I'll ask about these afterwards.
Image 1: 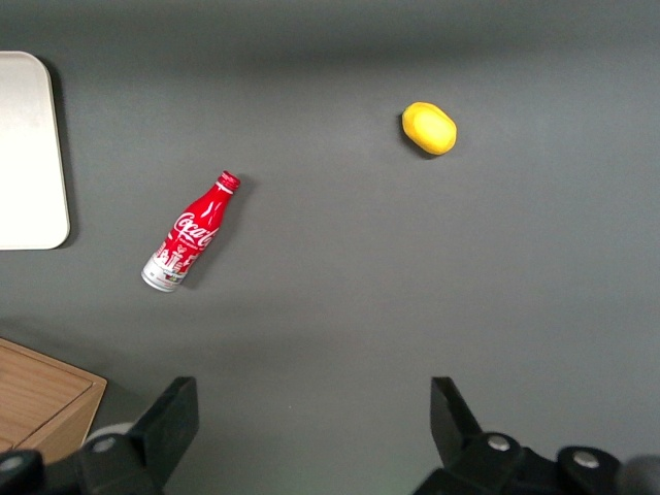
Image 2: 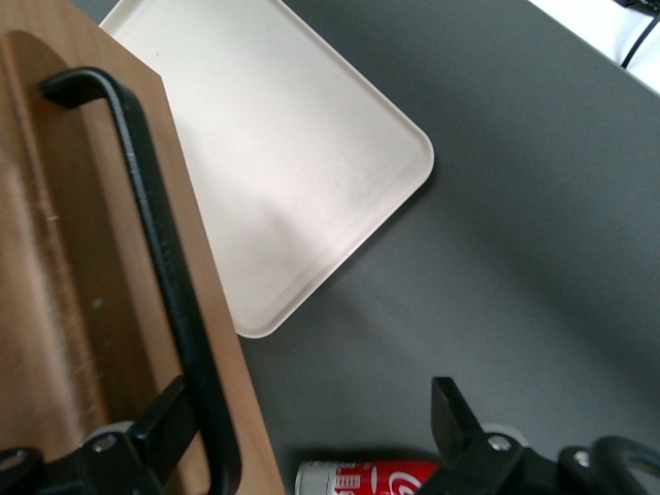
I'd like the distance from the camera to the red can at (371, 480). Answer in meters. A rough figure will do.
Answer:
0.35 m
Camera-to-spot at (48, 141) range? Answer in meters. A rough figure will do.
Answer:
0.14 m
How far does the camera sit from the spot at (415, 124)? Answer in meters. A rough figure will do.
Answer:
0.39 m
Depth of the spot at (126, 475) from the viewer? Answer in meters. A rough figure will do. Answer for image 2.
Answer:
0.08 m
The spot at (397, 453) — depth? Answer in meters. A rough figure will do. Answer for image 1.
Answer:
0.66 m
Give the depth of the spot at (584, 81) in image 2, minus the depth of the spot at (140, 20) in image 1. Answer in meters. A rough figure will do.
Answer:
-0.17 m
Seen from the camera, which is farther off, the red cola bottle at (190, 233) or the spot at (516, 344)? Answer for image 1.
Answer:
the spot at (516, 344)
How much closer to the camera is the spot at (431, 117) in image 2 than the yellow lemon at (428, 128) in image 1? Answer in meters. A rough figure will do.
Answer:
0.14 m
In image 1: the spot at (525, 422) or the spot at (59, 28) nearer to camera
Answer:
the spot at (59, 28)
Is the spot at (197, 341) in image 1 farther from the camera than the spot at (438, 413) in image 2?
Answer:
yes
